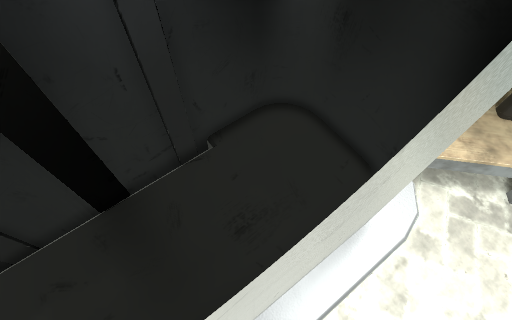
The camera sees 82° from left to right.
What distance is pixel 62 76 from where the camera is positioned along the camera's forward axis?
0.086m

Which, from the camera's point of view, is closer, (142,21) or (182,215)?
(142,21)

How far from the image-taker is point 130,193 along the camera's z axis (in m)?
0.149

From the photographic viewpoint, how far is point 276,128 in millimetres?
159

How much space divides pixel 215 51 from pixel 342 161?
0.266 ft

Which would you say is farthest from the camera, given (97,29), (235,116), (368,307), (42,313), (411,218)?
(368,307)

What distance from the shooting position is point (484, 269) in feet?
3.181

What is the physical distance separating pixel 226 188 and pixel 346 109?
0.226 ft

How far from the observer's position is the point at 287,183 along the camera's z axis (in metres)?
0.143

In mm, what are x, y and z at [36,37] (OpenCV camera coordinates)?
(-56, -31, 75)

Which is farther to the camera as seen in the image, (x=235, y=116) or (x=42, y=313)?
(x=235, y=116)

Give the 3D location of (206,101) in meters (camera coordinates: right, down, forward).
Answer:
(-0.023, -0.027, 0.134)

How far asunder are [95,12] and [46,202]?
7.9cm

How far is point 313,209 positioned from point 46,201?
0.366 feet

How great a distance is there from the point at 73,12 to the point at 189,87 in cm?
5.0

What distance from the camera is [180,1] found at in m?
0.092

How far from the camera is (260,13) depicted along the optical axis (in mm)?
116

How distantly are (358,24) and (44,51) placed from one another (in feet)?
0.337

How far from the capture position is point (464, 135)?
3.078 feet

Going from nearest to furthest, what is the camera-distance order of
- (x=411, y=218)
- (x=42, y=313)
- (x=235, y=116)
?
(x=42, y=313) < (x=411, y=218) < (x=235, y=116)

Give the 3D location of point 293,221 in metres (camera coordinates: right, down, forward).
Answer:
(0.017, 0.028, 0.133)

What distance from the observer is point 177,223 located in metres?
0.131

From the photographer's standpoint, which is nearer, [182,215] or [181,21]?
[181,21]
